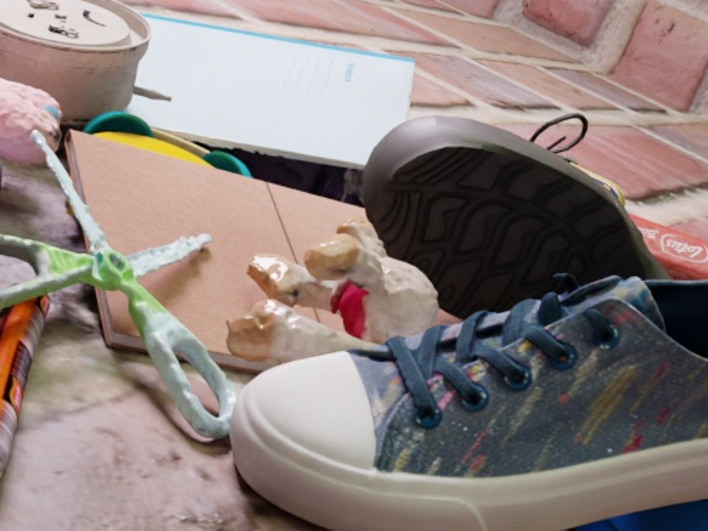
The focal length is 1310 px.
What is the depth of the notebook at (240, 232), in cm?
62.5
